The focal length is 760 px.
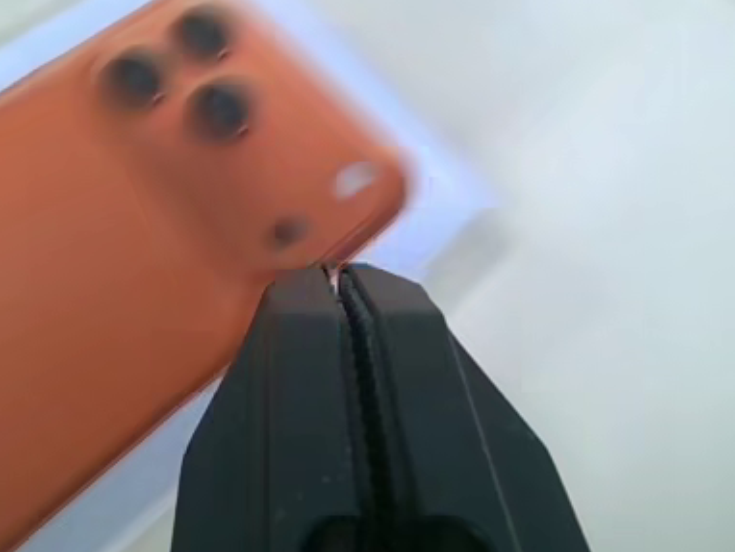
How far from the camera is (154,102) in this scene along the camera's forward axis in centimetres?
17.4

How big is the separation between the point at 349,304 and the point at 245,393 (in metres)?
0.018

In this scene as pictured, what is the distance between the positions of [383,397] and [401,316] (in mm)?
11

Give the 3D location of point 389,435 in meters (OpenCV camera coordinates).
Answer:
(0.002, 0.014, 0.067)

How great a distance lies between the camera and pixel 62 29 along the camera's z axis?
0.185 metres

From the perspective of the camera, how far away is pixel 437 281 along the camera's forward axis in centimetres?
17.7

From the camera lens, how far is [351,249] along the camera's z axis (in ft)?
0.562

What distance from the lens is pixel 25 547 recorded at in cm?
13.2

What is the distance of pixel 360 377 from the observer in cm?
7.5

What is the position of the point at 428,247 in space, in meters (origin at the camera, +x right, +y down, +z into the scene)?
(0.014, -0.007, 0.180)

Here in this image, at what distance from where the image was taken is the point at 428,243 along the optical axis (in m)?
0.180

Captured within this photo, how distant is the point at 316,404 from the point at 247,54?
0.137 meters

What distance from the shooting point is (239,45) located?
185 millimetres

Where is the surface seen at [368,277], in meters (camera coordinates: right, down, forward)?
(0.000, 0.000, 0.087)

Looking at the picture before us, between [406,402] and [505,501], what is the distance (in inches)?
0.44

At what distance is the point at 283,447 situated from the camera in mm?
64
